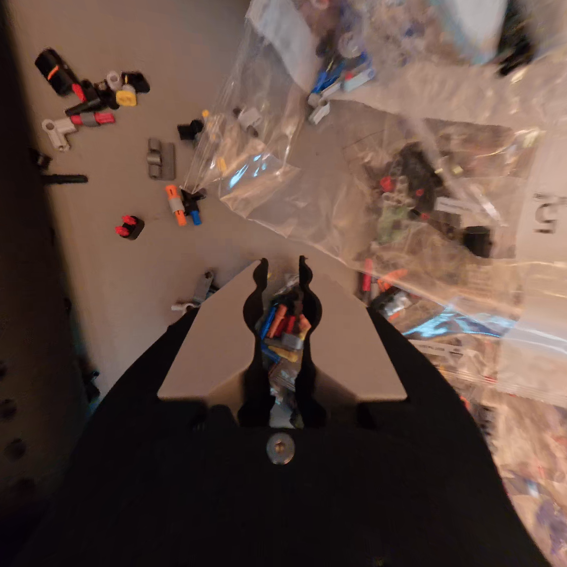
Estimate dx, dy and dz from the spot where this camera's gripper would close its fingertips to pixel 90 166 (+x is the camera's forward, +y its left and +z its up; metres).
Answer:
(0.003, 0.127, 0.062)

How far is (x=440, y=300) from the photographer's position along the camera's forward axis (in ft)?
0.477

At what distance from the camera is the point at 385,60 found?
16.5cm

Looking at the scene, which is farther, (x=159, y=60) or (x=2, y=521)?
(x=159, y=60)

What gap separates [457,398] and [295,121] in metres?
0.186

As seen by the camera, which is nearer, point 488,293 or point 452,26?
point 452,26

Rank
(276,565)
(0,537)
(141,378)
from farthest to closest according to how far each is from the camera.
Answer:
(0,537)
(141,378)
(276,565)

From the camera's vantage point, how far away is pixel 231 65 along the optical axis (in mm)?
166

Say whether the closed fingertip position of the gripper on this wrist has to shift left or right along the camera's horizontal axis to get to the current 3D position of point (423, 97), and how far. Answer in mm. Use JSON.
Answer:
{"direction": "right", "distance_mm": 94}

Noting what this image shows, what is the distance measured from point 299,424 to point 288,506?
0.124m

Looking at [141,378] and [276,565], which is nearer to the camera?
[276,565]

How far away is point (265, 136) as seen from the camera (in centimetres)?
16.8

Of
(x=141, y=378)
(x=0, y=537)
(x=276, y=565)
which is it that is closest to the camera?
(x=276, y=565)

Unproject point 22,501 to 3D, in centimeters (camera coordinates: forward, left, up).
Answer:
(12.8, 14.0, -11.7)

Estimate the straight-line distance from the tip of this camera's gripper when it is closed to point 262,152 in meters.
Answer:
0.079

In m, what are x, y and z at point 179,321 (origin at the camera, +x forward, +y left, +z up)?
(0.087, 0.038, -0.014)

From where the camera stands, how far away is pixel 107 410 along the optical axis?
0.059 metres

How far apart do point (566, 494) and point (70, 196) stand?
40.0 cm

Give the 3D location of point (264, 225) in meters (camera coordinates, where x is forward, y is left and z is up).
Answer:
(0.169, 0.014, 0.041)

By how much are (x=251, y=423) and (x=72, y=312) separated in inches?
5.45

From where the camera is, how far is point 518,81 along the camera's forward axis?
0.482 ft

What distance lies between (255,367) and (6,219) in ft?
0.549

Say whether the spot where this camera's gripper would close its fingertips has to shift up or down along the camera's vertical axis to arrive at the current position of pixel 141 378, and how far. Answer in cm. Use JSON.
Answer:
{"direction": "down", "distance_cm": 4.2}

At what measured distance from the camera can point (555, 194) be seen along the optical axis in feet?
0.509

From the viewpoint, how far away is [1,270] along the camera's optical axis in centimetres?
12.9

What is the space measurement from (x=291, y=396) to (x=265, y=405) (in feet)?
0.061

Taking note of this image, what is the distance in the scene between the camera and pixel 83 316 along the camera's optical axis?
155 mm
